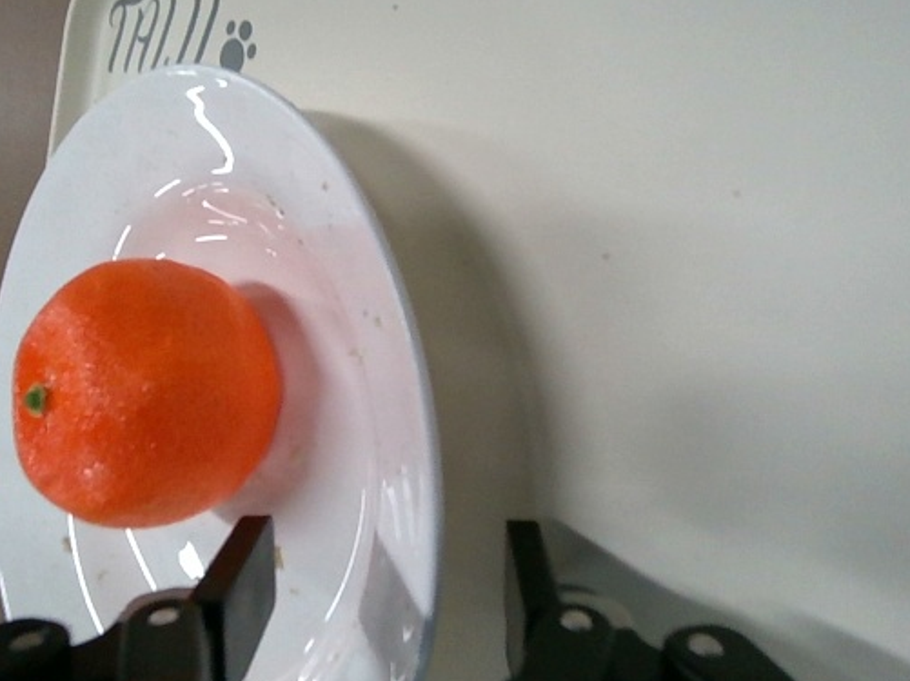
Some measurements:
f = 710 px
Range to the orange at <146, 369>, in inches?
approximately 6.7 inches
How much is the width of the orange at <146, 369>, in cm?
approximately 6.6 centimetres
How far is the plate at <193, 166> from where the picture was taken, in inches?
approximately 8.0 inches
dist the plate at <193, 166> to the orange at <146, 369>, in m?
approximately 0.065 metres
